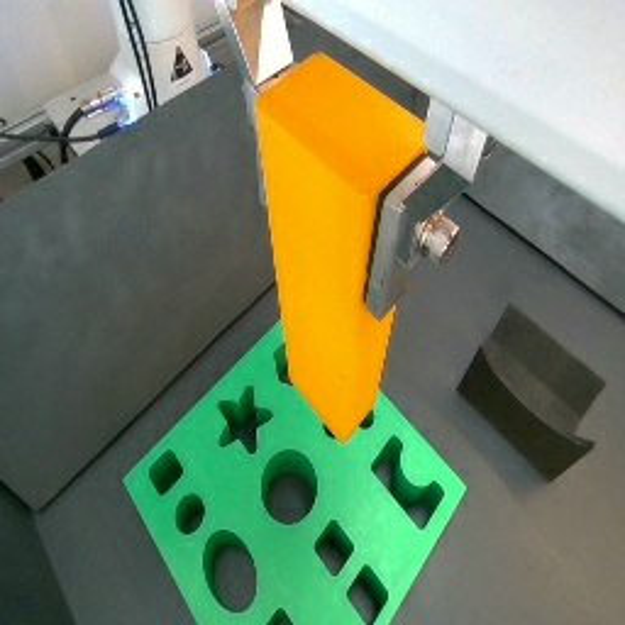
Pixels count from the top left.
The green board near (x=181, y=465) and the surface at (x=616, y=384): which is further from the camera?
Answer:
surface at (x=616, y=384)
What depth would a depth sensor at the camera report for the surface at (x=140, y=269)? Report lengths in inches.
Answer:
16.5
What depth would a depth sensor at the camera report for the surface at (x=374, y=533)? Report lengths in inches.
Answer:
13.3
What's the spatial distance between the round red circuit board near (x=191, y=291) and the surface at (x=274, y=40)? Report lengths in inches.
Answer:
round red circuit board not visible
